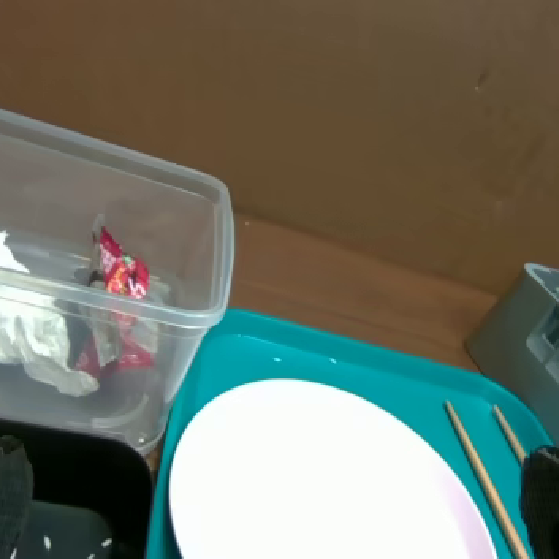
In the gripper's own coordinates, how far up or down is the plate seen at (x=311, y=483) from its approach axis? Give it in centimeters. It's 16.5 cm down.
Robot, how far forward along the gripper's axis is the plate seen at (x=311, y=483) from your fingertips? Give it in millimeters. 148 mm more.
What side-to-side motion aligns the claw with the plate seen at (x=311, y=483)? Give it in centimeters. 1.9 cm right.
